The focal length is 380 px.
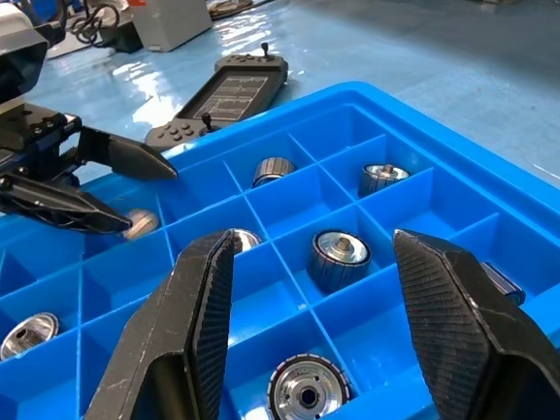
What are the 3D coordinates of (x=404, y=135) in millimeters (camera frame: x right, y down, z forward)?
(79, -47, 245)

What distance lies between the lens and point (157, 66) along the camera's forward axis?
0.592 metres

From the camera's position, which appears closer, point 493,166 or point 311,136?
point 493,166

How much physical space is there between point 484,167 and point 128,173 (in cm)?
21.1

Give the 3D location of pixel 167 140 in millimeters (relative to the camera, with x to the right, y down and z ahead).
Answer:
(-97, -60, 327)

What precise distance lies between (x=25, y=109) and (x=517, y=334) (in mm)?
280

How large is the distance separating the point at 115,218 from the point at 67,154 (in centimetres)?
7.7

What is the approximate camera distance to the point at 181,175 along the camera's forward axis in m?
0.262

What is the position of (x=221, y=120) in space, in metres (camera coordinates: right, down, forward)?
(-0.053, -0.081, 0.348)

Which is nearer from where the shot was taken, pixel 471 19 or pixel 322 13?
pixel 471 19

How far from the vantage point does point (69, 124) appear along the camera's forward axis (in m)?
0.245

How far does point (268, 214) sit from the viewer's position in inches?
9.88

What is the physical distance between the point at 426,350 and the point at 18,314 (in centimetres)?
23.5

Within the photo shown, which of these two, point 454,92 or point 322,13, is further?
point 322,13

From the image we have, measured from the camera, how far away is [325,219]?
21.7cm

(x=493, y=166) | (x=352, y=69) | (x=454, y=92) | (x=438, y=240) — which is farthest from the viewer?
(x=352, y=69)

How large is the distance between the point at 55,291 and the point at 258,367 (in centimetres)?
13.3

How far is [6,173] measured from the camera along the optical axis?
0.678ft

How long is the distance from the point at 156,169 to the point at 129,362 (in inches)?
7.85

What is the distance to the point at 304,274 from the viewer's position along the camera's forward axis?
22.4 cm

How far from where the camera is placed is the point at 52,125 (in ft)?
0.770

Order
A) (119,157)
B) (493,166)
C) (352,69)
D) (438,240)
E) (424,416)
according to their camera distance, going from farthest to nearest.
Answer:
1. (352,69)
2. (119,157)
3. (493,166)
4. (424,416)
5. (438,240)

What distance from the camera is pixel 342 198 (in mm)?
235
